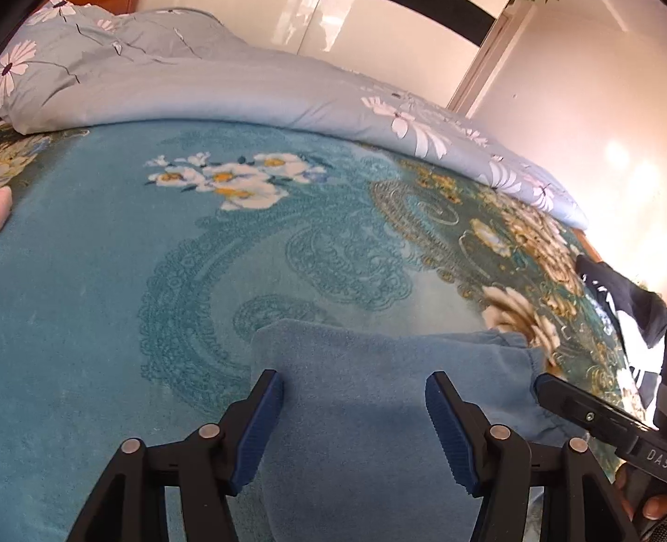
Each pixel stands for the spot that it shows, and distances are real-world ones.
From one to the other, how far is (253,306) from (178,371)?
0.236ft

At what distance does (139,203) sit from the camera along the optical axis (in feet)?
0.788

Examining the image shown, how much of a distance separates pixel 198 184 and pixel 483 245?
383 mm

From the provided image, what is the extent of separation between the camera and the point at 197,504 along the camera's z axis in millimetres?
41

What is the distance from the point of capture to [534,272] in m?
0.383

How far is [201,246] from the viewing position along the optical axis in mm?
225

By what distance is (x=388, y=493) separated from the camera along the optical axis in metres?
0.101

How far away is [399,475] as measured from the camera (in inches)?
4.20

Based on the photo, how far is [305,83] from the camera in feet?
1.733

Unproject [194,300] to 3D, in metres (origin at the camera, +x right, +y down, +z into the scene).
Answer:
(-0.100, 0.019, 0.188)

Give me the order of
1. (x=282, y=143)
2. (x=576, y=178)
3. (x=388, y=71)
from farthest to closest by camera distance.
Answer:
(x=576, y=178)
(x=388, y=71)
(x=282, y=143)

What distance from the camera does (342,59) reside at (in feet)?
4.427

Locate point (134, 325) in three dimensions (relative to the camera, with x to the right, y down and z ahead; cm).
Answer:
(-13.8, 3.3, 15.9)

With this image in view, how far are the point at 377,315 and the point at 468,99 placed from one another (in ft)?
12.236

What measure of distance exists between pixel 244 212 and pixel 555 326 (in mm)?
418

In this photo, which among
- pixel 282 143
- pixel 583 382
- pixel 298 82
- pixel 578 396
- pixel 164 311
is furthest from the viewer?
pixel 298 82

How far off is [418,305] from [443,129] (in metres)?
0.619

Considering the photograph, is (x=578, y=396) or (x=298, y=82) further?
(x=298, y=82)

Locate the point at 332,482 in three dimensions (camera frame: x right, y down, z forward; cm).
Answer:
(-0.2, 9.2, 10.1)

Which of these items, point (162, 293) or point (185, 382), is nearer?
point (185, 382)

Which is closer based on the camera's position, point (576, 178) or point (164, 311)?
point (164, 311)

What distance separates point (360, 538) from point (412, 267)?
0.242 metres

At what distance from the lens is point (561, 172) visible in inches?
68.73
